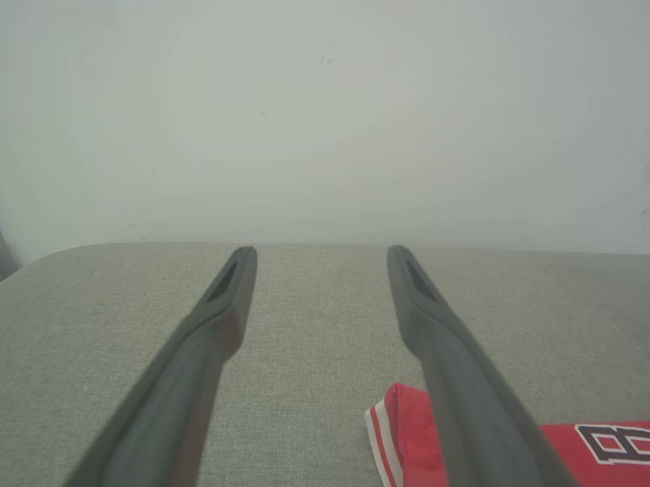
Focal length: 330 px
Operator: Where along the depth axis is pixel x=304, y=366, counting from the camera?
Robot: Roughly 0.275 metres from the viewpoint.
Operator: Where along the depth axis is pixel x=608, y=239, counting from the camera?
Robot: Roughly 0.726 metres from the viewpoint.
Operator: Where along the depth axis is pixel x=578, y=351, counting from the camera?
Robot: Roughly 0.300 metres from the viewpoint.
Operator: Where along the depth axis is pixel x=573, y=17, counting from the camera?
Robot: Roughly 0.521 metres from the viewpoint.
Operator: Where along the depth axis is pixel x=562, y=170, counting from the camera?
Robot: Roughly 0.647 metres from the viewpoint.
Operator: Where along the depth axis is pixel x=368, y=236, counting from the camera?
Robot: Roughly 0.694 metres from the viewpoint.
